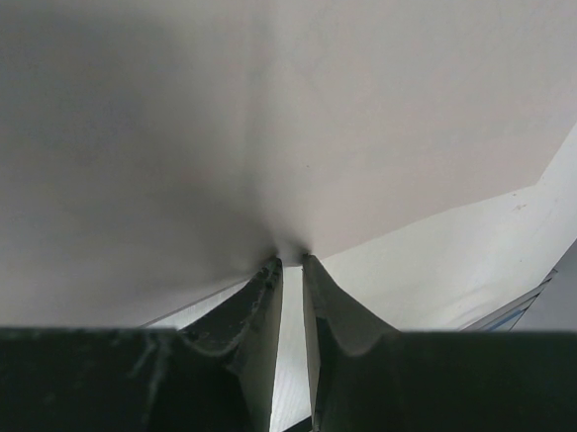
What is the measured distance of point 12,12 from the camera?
67 mm

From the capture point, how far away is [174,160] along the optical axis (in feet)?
0.329

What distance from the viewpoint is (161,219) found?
0.109 metres

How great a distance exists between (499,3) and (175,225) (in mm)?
129

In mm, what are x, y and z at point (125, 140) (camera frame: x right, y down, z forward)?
(-38, -18, 91)

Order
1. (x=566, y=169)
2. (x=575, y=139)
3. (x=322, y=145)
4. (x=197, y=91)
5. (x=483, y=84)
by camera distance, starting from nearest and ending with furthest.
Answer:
(x=197, y=91), (x=322, y=145), (x=483, y=84), (x=575, y=139), (x=566, y=169)

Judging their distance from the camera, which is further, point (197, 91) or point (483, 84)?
point (483, 84)

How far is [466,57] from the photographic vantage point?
136mm

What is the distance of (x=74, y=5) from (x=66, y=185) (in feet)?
0.127

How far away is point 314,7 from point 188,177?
54mm

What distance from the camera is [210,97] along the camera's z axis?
3.74 inches

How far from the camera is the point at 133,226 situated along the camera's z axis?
10.6 cm

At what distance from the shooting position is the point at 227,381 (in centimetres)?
4.9

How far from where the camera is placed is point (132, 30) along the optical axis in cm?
7.8

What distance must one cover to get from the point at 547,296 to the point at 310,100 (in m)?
0.535

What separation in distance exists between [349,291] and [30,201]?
0.146 metres

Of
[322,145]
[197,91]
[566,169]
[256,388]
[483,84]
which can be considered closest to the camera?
[256,388]

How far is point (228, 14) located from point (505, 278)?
1.167 feet

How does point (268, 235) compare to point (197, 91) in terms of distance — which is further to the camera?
point (268, 235)

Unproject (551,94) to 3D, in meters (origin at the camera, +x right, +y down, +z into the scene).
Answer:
(0.127, -0.059, 0.183)

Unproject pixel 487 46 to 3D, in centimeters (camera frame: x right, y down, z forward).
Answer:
(7.3, -6.2, 13.8)

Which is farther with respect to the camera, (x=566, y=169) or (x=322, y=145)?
(x=566, y=169)

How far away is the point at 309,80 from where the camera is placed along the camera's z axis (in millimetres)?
107
